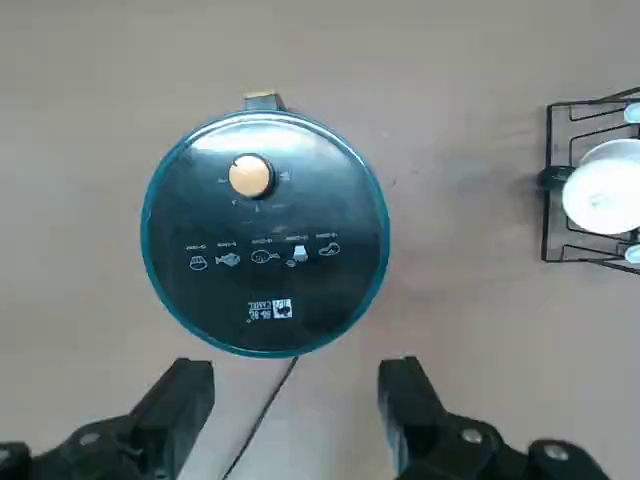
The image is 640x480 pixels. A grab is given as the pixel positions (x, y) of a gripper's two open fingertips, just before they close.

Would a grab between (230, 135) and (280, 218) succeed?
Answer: Yes

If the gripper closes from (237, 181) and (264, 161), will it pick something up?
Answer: No

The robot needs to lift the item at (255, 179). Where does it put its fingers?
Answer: [[250, 209], [260, 143]]

